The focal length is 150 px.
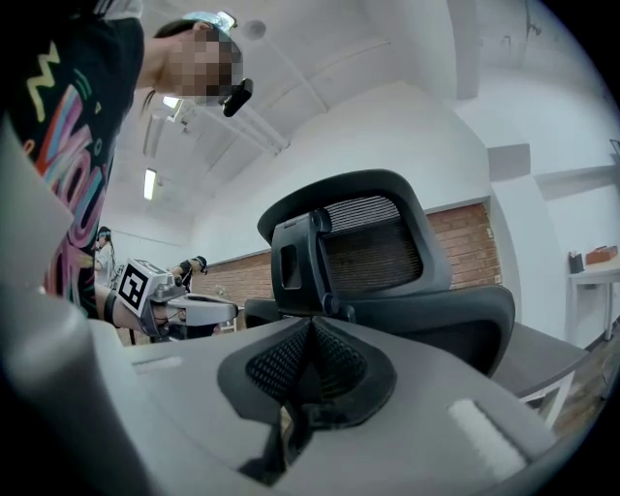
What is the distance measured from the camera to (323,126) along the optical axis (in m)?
1.393

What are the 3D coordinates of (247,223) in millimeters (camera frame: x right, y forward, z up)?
(-879, 1857, 321)

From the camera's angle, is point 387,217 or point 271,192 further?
point 271,192

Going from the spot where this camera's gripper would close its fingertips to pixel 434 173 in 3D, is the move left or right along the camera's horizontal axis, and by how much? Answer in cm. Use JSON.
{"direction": "right", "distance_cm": 80.9}

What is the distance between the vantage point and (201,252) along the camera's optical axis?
2709 millimetres

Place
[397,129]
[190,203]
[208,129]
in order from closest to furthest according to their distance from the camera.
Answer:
[397,129] → [208,129] → [190,203]

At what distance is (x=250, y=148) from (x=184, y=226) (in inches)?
113.73

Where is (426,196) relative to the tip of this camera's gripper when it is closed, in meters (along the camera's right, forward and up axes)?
(0.736, 0.664, 0.380)

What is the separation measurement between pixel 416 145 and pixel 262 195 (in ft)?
5.599

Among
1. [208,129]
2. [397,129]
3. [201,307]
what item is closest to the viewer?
[201,307]

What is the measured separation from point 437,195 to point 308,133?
5.082 feet

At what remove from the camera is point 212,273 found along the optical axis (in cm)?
235.1

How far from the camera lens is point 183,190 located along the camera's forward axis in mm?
2438

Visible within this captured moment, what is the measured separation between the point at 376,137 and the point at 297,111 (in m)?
1.138

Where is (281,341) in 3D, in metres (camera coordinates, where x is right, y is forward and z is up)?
(-0.018, 0.074, -0.054)

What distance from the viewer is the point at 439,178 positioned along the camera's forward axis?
0.719 m

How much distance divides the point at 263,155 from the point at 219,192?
138.4 cm

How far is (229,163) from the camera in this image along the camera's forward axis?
6.900 feet

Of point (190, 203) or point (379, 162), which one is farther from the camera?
point (190, 203)

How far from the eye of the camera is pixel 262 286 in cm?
162.0

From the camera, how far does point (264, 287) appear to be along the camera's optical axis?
62.80 inches

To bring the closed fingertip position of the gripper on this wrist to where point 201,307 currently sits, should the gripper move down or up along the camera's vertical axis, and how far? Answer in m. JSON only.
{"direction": "down", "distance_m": 0.028}

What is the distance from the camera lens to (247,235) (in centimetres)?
181.5

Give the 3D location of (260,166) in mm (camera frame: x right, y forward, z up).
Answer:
(-776, 1921, 1192)

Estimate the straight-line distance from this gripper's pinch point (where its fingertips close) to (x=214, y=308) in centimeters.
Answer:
14.5

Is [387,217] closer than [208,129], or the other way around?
[387,217]

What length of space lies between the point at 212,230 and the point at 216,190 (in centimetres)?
89.3
